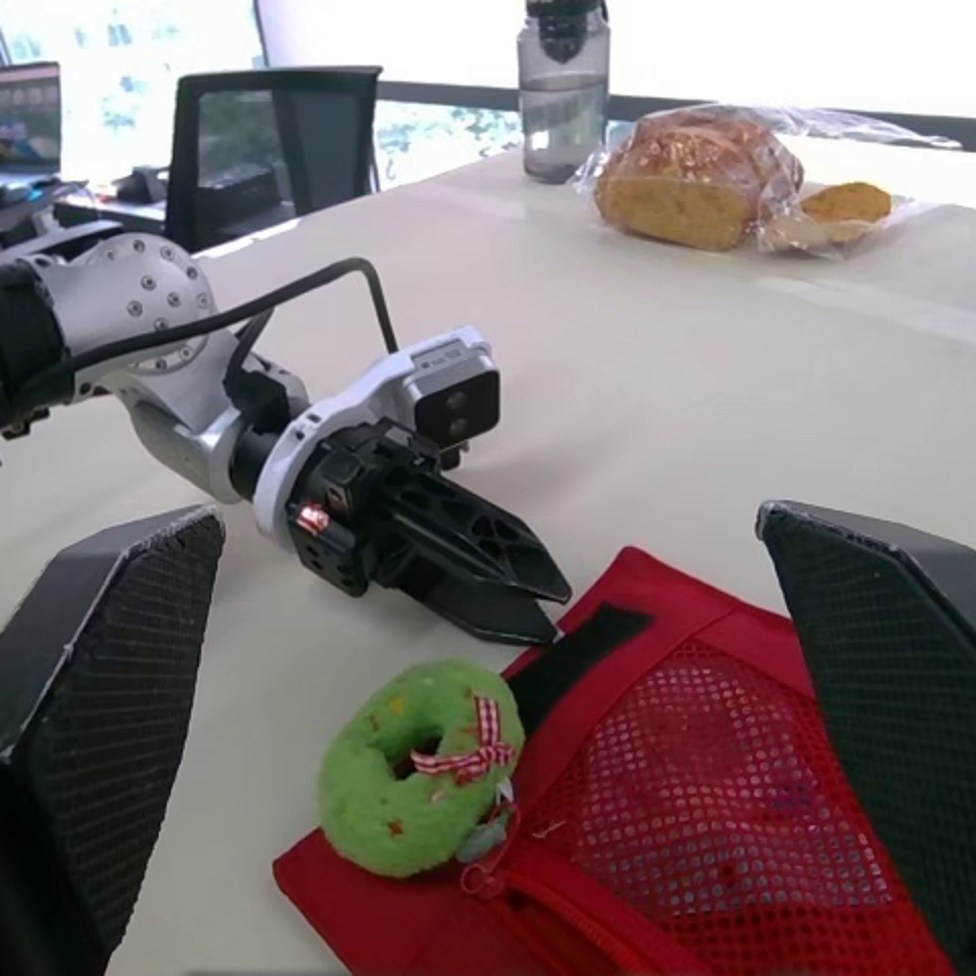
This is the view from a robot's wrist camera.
From the image, the width of the plush is estimated at 0.071 meters.
